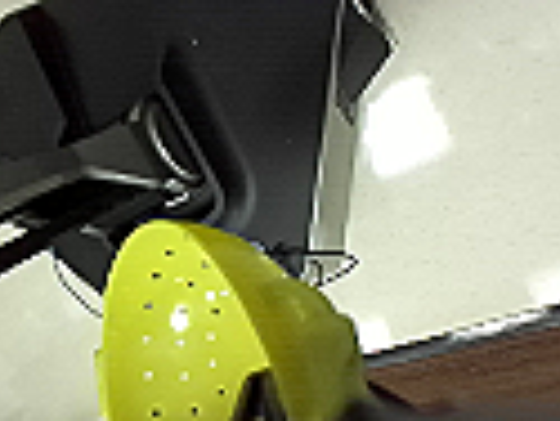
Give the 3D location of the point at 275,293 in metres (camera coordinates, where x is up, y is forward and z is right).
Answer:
(-0.032, 0.158, -0.002)

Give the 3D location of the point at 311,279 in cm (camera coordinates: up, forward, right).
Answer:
(-8.7, 51.1, 3.8)

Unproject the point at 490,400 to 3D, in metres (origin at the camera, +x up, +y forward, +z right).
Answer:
(-0.377, 0.836, 0.413)

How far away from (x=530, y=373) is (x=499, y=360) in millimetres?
57

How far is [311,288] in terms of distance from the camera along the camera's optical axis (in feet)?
0.578

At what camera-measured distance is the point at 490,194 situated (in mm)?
738

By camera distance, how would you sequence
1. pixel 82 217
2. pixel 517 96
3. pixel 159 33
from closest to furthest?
1. pixel 82 217
2. pixel 159 33
3. pixel 517 96

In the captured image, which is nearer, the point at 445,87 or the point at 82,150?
the point at 82,150

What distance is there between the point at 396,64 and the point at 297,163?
0.361 meters

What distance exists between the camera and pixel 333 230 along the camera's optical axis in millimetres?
557

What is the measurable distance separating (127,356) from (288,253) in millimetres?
303

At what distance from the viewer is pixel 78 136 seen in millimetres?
580

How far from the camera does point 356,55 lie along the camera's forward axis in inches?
18.26

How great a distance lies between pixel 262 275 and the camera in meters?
0.168

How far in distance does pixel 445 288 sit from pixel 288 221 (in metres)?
0.469

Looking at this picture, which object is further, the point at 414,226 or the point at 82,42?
the point at 414,226

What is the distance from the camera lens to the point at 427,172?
0.750 metres

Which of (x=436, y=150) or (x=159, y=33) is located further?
(x=436, y=150)

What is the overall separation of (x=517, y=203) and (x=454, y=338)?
29.3 centimetres

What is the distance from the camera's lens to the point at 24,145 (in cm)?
61.2

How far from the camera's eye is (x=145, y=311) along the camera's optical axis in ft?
0.638

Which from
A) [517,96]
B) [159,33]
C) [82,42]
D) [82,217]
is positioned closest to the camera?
[82,217]

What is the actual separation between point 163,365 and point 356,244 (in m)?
0.666
